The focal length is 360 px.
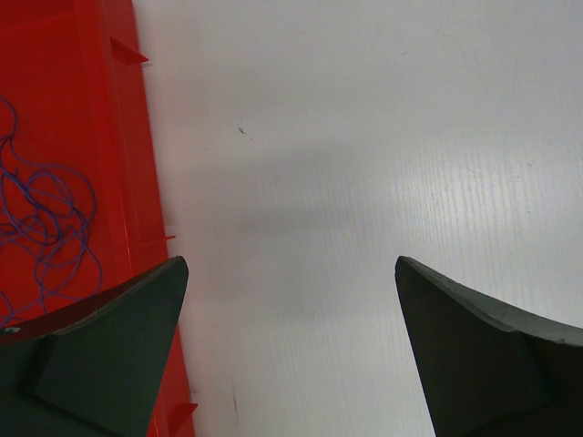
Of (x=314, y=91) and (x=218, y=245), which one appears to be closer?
(x=314, y=91)

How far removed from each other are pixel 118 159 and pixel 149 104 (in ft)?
0.313

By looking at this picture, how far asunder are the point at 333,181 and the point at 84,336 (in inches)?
8.70

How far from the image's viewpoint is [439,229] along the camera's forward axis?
26.5 cm

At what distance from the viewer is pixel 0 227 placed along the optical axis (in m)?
0.330

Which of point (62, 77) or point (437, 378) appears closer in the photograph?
point (437, 378)

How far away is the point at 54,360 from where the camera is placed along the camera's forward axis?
6.9 centimetres

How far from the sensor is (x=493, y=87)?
251 mm

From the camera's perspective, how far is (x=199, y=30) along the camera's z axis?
0.288 m

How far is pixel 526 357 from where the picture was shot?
66mm

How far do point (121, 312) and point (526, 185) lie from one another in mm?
269

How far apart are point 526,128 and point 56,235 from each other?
393mm

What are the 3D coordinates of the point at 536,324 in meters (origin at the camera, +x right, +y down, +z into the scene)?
(0.054, 0.022, 0.079)

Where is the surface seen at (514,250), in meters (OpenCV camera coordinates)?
(0.160, 0.019, 0.257)

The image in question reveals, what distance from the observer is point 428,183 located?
26.4cm

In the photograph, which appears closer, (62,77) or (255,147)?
(255,147)

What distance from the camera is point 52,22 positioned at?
1.004 ft

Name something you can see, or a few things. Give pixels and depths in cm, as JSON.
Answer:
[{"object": "red tray", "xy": [119, 136], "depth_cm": 22.8}]
